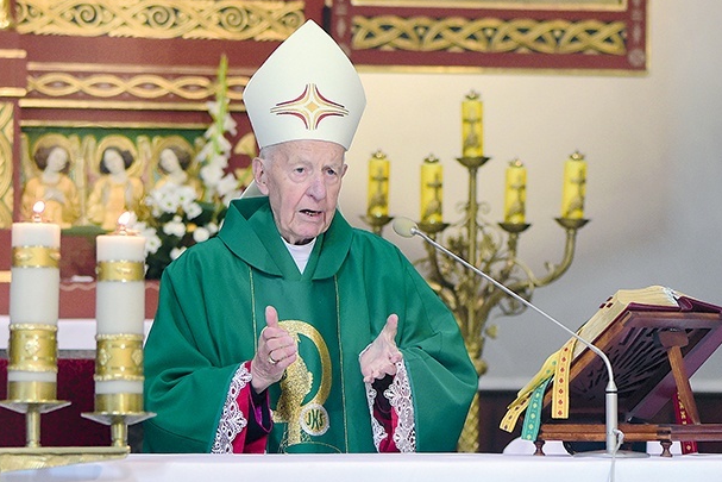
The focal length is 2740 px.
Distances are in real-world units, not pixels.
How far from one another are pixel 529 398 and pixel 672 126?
550 cm

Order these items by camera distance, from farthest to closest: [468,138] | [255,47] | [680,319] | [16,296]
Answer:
[255,47] > [468,138] > [680,319] > [16,296]

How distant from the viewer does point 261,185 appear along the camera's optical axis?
7002 millimetres

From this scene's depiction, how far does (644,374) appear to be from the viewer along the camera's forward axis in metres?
6.12

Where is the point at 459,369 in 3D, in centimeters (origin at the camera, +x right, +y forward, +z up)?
(24, 672, -32)

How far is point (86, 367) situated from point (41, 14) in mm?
3524

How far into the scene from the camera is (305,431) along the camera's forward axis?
6641mm

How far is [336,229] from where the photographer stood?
7.10 meters

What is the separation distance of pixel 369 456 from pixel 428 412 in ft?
3.68

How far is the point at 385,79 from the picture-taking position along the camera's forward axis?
36.5ft

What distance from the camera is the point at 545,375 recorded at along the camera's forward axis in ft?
19.7

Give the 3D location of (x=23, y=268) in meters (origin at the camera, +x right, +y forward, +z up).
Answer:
(-0.57, 4.60, -0.05)

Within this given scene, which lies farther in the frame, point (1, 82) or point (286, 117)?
point (1, 82)

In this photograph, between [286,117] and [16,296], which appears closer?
[16,296]

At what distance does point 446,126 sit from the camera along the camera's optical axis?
1116cm

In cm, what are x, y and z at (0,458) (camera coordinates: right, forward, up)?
(-60, 454, -36)

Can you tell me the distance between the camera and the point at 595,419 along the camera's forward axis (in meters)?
6.26

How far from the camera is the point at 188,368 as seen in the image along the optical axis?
643 centimetres

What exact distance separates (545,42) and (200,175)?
2.12 metres

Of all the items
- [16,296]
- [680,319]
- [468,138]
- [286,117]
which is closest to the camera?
[16,296]

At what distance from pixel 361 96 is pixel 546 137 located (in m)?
4.11

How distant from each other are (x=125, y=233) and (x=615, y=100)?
6742 millimetres
